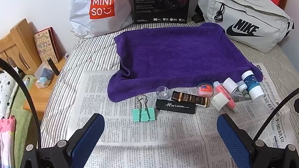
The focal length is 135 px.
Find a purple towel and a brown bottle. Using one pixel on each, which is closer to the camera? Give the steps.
Purple towel: at (176, 53), depth ≈ 37.7 cm
Brown bottle: at (190, 98), depth ≈ 27.2 cm
Comparison: 27.2 < 37.7
Answer: brown bottle
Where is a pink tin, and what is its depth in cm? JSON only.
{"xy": [204, 89], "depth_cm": 27.6}
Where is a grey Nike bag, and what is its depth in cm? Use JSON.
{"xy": [244, 18], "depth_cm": 37.0}
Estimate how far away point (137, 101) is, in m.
0.279
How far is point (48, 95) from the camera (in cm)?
46.5
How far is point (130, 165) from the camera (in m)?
0.185
